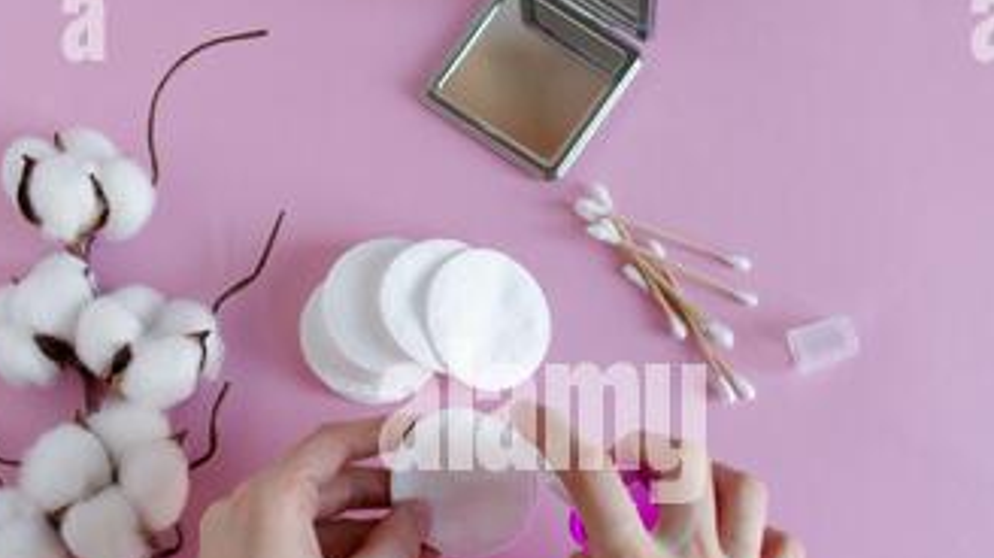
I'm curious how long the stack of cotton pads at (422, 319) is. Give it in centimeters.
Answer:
10.1 cm.
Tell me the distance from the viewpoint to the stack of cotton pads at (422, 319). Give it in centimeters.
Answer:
80.0 cm.
